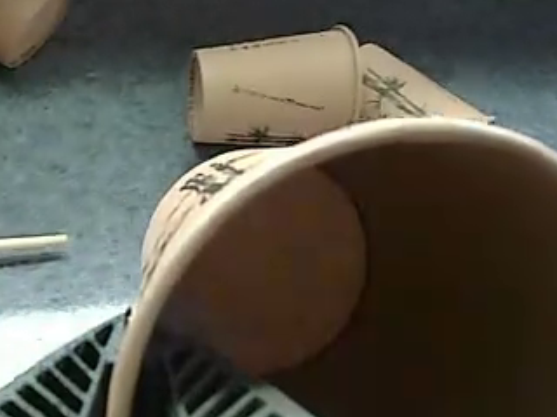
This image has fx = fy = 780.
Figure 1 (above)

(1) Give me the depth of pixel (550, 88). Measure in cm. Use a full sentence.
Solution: The camera is separated from pixel (550, 88) by 54.6 centimeters.
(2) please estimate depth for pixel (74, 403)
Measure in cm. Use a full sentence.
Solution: The depth of pixel (74, 403) is 11.1 centimeters.
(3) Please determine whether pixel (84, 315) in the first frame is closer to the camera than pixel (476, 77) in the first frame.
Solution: yes
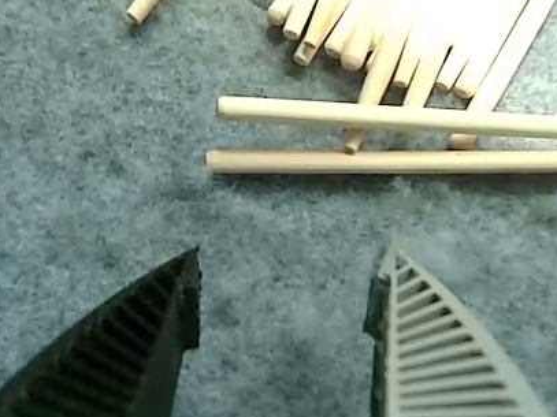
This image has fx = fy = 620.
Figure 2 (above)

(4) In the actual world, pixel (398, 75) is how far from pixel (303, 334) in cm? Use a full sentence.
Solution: The estimated distance from pixel (303, 334) to pixel (398, 75) is 8.2 centimeters.
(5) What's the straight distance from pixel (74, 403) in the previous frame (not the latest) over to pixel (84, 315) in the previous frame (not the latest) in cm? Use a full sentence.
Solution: Measured in 3D, the distance from pixel (74, 403) in the previous frame (not the latest) to pixel (84, 315) in the previous frame (not the latest) is 27.6 centimeters.
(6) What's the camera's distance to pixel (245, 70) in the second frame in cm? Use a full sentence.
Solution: Looking through the camera, pixel (245, 70) in the second frame is about 19.5 centimeters away.
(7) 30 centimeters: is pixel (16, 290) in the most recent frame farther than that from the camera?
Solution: no
